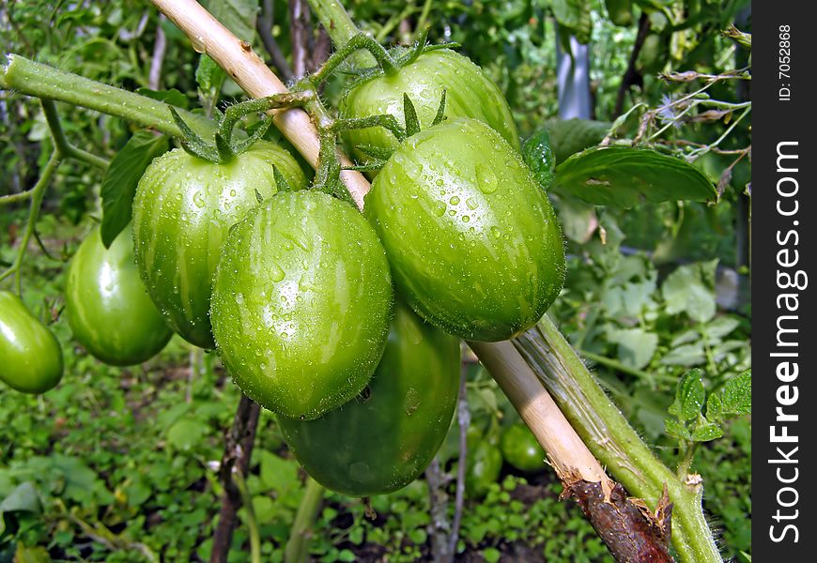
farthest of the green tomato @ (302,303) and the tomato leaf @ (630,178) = the tomato leaf
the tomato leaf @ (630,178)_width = 2.1 cm
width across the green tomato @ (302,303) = 5.3 cm
